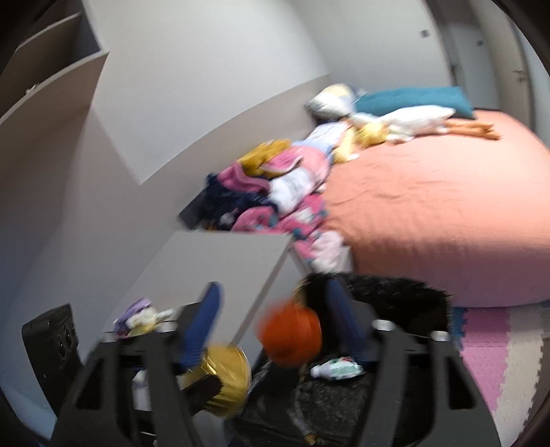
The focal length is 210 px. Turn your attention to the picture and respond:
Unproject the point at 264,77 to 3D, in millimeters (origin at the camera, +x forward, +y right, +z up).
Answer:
(1086, -74, 983)

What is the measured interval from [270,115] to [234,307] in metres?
1.154

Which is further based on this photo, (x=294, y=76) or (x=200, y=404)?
(x=294, y=76)

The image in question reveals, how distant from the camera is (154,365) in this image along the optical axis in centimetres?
5.8

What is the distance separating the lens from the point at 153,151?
0.619 metres

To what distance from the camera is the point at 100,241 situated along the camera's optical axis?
0.486 m

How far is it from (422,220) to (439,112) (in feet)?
3.001

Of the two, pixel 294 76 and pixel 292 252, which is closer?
pixel 292 252

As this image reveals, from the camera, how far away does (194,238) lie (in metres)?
0.608

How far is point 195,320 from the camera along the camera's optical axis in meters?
0.092

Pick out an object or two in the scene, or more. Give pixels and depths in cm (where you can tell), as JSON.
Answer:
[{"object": "bag", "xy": [406, 292], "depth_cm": 32.5}, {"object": "orange ribbed cap", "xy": [292, 335]}]

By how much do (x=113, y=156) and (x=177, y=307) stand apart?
20.48 inches

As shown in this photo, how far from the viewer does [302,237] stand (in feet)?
2.321

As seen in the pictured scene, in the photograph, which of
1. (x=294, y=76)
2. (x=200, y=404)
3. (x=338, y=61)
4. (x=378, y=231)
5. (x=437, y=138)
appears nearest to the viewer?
(x=200, y=404)

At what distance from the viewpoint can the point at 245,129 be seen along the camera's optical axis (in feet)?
3.219

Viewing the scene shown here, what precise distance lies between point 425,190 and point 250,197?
0.715 meters

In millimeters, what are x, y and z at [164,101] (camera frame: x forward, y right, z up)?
(617, -433, 502)

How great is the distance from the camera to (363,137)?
115.9cm
